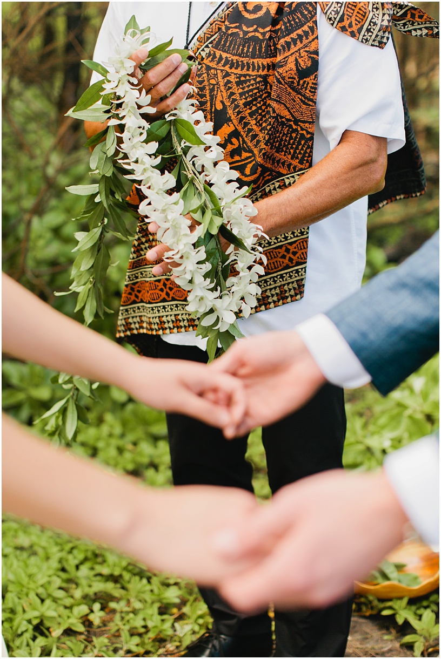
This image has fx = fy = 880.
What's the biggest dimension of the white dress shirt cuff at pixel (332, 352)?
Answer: Probably 9.9 cm.
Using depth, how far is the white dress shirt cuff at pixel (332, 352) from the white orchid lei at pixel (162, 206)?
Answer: Estimated: 29.7 cm.
